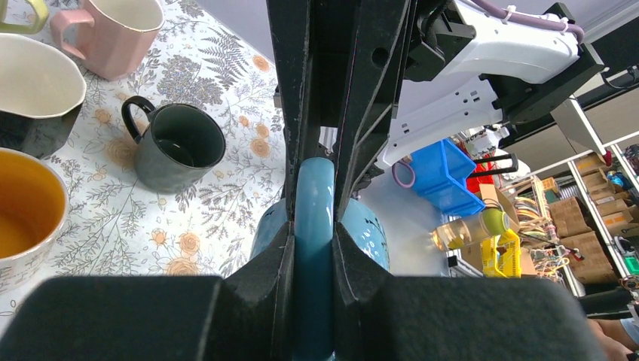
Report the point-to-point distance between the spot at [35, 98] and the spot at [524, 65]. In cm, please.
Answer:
50.8
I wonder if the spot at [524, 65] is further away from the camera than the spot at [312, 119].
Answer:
yes
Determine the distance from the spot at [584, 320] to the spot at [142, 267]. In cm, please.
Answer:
42.1
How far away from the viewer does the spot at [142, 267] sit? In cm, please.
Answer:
37.2
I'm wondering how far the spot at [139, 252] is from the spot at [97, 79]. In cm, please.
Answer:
24.2
